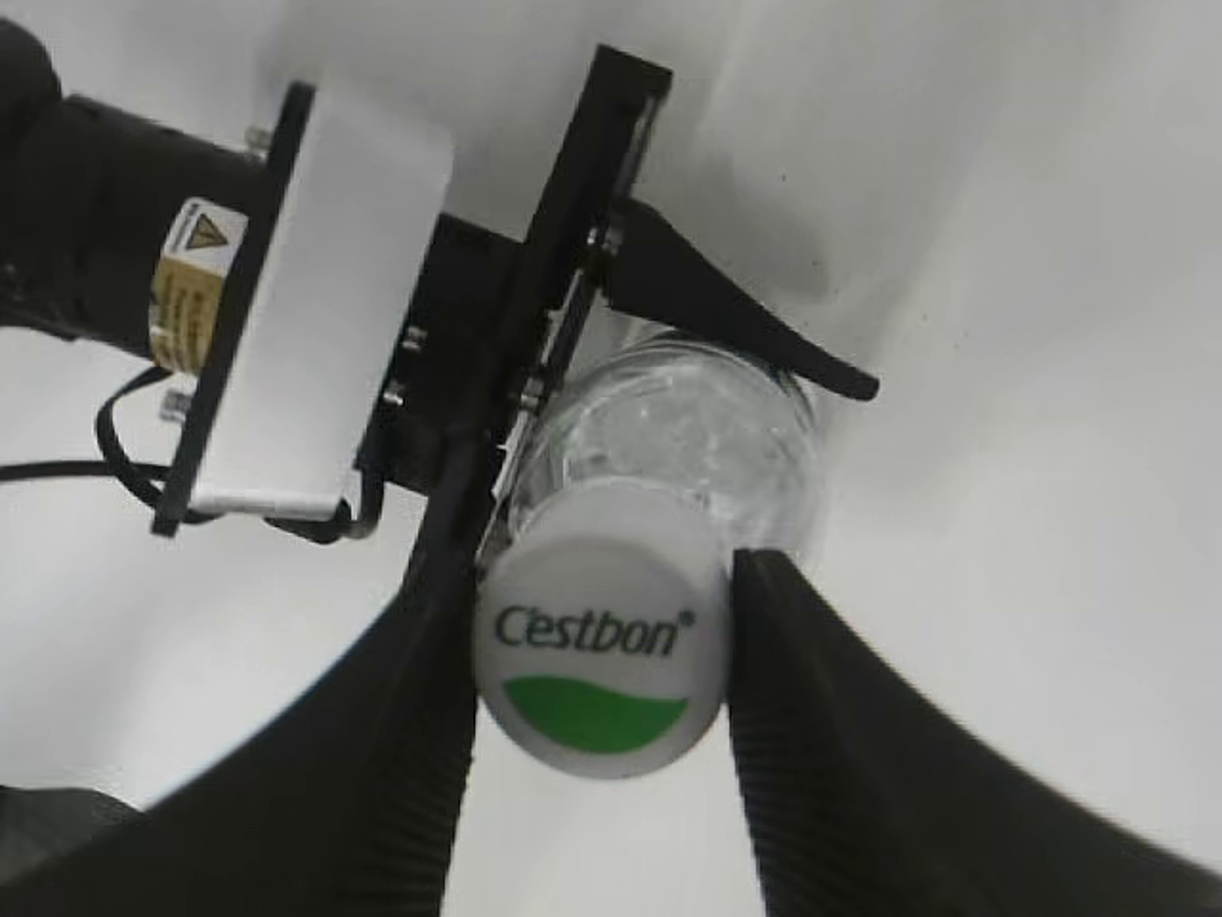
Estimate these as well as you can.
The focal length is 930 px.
### Find the true width of the white cap.
(A) 91 mm
(B) 29 mm
(C) 52 mm
(D) 161 mm
(B)

### What's the physical length of the green leaf logo, in mm? No need to be exact.
18 mm

### need distance the green leaf logo seen at 579,715 to the bottle seen at 634,698
Answer in mm. No need to be exact.
7 mm

### Distance of the white cap from the lens?
(A) 448 mm
(B) 105 mm
(C) 217 mm
(B)

